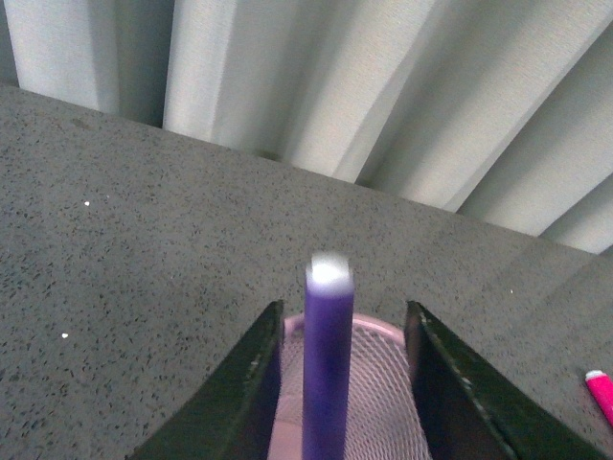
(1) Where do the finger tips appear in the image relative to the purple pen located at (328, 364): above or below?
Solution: Above.
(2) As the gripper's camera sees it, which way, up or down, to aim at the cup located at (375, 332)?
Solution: Down.
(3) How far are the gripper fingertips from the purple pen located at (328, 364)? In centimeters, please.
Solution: 1.7 centimetres.
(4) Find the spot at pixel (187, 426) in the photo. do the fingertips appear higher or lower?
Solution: Higher.
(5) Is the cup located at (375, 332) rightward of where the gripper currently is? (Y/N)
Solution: Y.
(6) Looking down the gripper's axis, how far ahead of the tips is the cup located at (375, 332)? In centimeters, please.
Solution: 1.9 centimetres.
